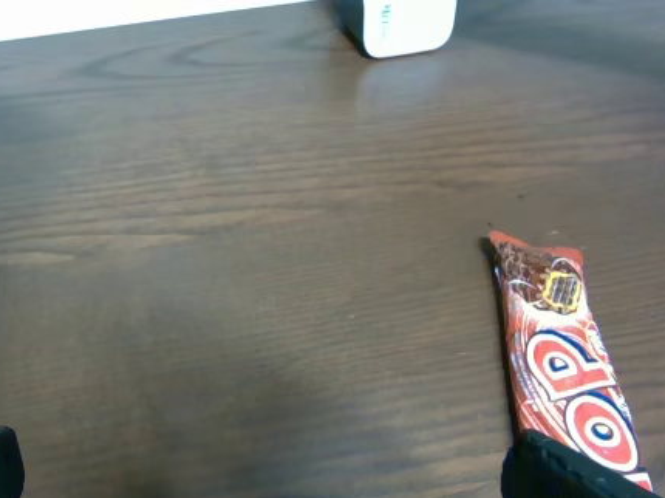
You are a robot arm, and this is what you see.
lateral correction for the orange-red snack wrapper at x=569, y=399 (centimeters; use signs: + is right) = 13.5
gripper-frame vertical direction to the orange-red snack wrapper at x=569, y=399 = down
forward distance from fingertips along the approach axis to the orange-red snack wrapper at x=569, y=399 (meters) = 0.100
